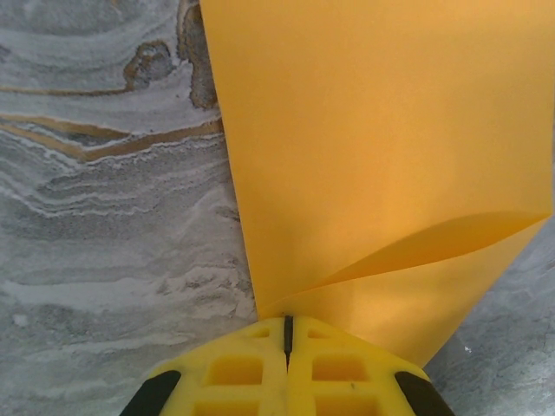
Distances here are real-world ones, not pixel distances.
dist pixel x=39, y=321 to pixel x=466, y=274 ... 11.8 cm
pixel x=303, y=366 / pixel x=323, y=287 distance ... 3.0 cm
range to pixel x=39, y=321 ... 6.9 cm
estimated depth of pixel x=466, y=274 ... 11.1 cm
distant one of pixel x=303, y=366, pixel x=306, y=229 ... pixel x=306, y=229
